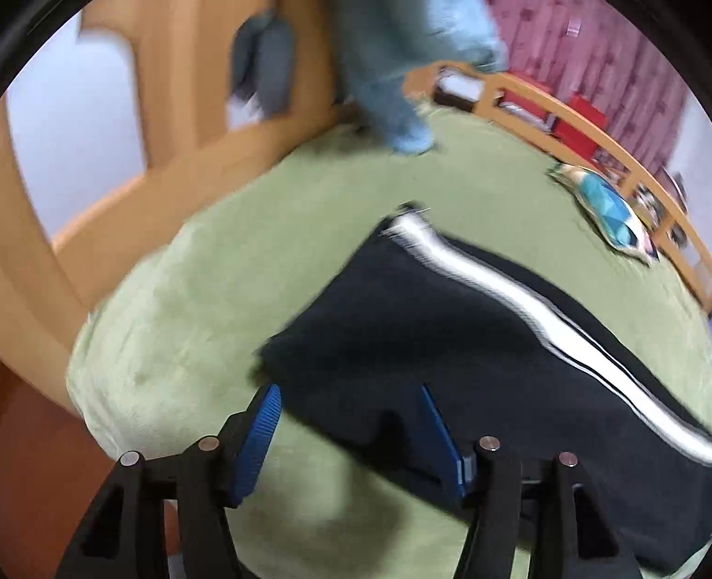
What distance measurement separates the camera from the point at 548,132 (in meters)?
1.331

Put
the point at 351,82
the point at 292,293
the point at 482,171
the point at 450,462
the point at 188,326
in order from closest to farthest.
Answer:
the point at 450,462, the point at 188,326, the point at 292,293, the point at 351,82, the point at 482,171

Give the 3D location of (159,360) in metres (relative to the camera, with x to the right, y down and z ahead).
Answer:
(-0.119, 0.040, 0.139)

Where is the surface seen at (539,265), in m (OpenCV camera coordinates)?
(0.246, -0.037, 0.326)

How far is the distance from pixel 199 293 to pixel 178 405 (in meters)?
0.084

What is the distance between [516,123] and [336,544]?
3.919ft

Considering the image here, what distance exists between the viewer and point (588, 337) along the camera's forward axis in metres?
0.222

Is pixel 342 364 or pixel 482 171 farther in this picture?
pixel 482 171

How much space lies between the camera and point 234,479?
0.059m

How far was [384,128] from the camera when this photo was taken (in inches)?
18.27

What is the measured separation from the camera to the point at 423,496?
0.410ft

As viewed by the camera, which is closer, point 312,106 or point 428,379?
point 428,379

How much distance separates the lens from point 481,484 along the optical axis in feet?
0.194

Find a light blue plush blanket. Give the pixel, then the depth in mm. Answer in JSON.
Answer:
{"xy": [399, 86], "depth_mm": 424}

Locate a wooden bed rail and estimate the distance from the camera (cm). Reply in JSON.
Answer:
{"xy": [177, 178], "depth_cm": 24.6}

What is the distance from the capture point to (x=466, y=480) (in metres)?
0.061

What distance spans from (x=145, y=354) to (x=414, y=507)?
18.3 centimetres

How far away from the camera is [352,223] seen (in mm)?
288

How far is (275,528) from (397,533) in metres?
0.065
